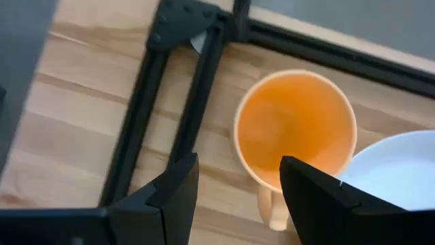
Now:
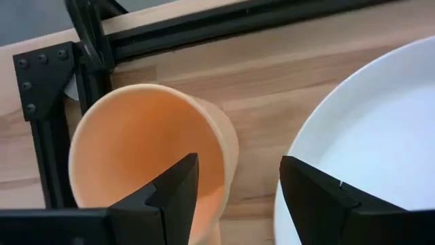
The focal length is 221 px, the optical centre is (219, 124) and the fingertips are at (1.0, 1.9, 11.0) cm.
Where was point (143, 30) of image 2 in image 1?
[275, 29]
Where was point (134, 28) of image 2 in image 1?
[269, 23]
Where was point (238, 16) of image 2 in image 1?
[344, 57]
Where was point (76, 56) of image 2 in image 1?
[215, 19]
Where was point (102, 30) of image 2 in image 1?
[248, 12]
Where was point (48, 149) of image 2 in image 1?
[152, 79]
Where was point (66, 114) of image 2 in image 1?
[170, 58]
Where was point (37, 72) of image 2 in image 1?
[177, 14]
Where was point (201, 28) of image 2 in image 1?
[315, 51]
